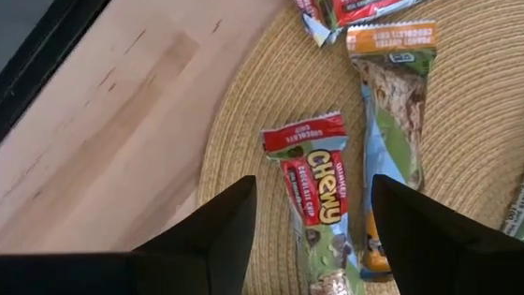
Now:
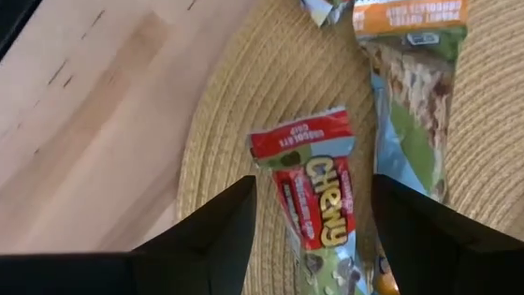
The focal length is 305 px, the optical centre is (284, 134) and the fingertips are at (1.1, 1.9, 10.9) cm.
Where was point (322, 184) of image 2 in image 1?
[320, 172]
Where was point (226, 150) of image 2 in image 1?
[242, 146]
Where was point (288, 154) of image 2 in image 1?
[293, 148]
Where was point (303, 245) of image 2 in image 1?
[304, 222]
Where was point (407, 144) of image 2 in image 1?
[389, 141]
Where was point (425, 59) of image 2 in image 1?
[403, 74]
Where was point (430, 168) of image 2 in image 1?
[408, 160]
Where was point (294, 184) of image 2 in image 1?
[298, 172]
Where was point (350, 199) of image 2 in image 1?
[343, 186]
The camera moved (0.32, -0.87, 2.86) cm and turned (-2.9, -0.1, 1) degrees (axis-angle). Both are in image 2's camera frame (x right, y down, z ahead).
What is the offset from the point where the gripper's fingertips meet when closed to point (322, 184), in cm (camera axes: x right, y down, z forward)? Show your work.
Same point in image 1: (320, 172)
Lens distortion: small
Corrected for the turn = (320, 172) rotated by (2.9, 0.1, -1) degrees = (321, 156)
Parallax in y = 156 - 184 = -28 px
Pixels from centre = 156 - 134 = 22 px
Depth = (focal length × move down - pixels from centre × move ahead) / parallax = (305 × (-0.87) - 22 × 2.86) / (-28) = (-265.35 - 62.92) / (-28) = -328.27 / (-28) = 11.7 cm
Right of the camera = (x - centre x) × depth / focal length = (322 - 284) × 11.7 / 305 = 1.5 cm
Down from the camera = (y - centre y) × depth / focal length = (184 - 134) × 11.7 / 305 = 1.9 cm
Offset = (right, down, depth) - fingertips = (1.5, 1.9, 11.7) - (1.1, 1.9, 10.9) = (0.4, 0.0, 0.8) cm
Between the fingers? maybe
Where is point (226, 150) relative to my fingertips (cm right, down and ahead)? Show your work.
Same point in image 1: (242, 146)
Lens distortion: small
Corrected for the turn = (242, 146) rotated by (2.9, 0.1, -1) degrees = (243, 131)
Parallax in y = 131 - 150 = -19 px
Pixels from centre = 131 - 134 = -3 px
Depth = (focal length × move down - pixels from centre × move ahead) / parallax = (305 × (-0.87) - (-3) × 2.86) / (-19) = (-265.35 - (-8.58)) / (-19) = -256.77 / (-19) = 13.5 cm
Right of the camera = (x - centre x) × depth / focal length = (226 - 284) × 13.5 / 305 = -2.6 cm
Down from the camera = (y - centre y) × depth / focal length = (150 - 134) × 13.5 / 305 = 0.7 cm
Offset = (right, down, depth) - fingertips = (-2.6, 0.7, 13.5) - (1.1, 1.9, 10.9) = (-3.7, -1.2, 2.6) cm
Between the fingers? no
